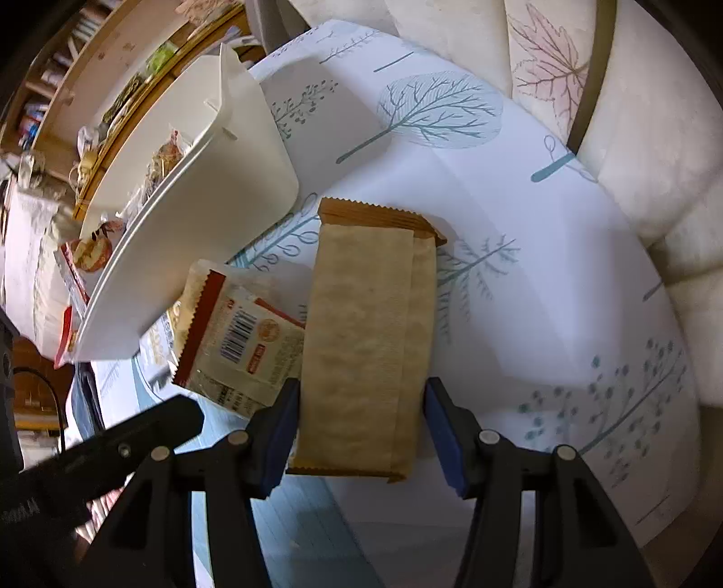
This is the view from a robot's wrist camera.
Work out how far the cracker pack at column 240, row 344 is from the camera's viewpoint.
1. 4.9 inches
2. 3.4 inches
1. 4.9 inches
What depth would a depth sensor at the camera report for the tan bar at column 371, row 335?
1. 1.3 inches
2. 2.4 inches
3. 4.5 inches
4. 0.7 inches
3. 4.5 inches
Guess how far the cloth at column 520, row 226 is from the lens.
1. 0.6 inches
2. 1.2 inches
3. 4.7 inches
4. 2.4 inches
3. 4.7 inches
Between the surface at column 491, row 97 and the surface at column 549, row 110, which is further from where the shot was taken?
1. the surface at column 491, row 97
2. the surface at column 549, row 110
1. the surface at column 491, row 97
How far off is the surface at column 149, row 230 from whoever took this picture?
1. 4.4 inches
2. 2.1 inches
1. 4.4 inches
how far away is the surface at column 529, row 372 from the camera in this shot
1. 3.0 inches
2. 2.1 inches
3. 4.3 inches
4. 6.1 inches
3. 4.3 inches
